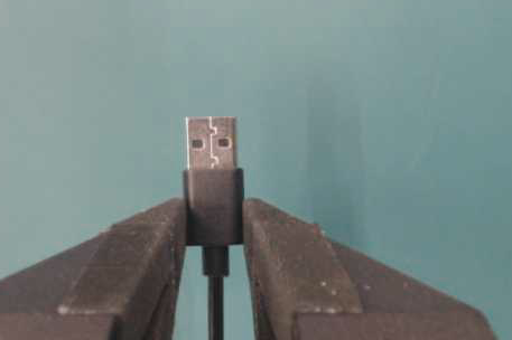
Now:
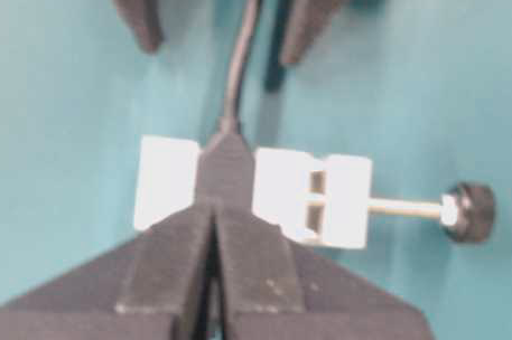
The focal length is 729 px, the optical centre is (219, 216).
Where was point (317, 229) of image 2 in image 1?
out of view
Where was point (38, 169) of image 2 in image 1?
out of view
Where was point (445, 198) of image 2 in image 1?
out of view
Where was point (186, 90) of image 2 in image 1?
out of view
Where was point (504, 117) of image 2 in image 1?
out of view
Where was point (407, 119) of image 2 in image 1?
out of view
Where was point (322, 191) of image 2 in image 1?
out of view
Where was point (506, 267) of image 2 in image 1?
out of view
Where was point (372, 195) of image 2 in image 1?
out of view
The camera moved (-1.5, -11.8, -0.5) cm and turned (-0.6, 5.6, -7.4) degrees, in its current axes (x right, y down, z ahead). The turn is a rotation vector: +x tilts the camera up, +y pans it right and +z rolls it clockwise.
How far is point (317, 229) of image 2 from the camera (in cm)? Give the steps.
Match in image 1: out of view, so can't triangulate
Depth ≈ 23.8 cm
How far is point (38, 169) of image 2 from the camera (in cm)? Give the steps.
Match in image 1: out of view, so can't triangulate
Depth ≈ 24.0 cm
